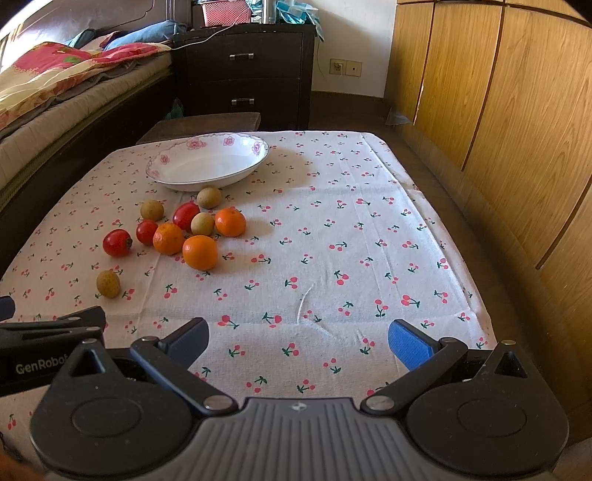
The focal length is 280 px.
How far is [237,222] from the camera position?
28.5 centimetres

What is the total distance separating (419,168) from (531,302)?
704mm

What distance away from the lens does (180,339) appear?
9.9 centimetres

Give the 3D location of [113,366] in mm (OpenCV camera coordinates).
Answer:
(-52, 31, 60)

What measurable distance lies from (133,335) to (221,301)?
8.7cm

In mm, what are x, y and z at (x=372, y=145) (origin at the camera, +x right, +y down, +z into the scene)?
(140, -211, 480)

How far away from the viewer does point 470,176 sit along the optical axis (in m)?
0.725

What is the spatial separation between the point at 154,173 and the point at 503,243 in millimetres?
810

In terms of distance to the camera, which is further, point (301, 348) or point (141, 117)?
point (141, 117)

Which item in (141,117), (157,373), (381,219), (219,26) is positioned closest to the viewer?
(157,373)

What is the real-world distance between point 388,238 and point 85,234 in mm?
387

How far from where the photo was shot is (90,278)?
23.9cm

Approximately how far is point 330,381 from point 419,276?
14.2cm

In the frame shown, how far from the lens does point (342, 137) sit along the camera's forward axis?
503 mm

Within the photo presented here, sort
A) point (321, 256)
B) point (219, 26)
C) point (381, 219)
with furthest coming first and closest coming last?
1. point (219, 26)
2. point (381, 219)
3. point (321, 256)

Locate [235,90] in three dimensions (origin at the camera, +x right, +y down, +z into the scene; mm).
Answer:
(-260, -680, 955)

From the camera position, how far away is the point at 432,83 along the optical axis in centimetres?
83.2

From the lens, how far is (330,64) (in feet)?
3.973

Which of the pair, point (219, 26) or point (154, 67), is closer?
point (154, 67)

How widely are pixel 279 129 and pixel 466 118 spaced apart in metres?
0.761

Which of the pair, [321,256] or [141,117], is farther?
[141,117]

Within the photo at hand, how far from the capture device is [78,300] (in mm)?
218

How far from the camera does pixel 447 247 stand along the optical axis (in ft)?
0.942
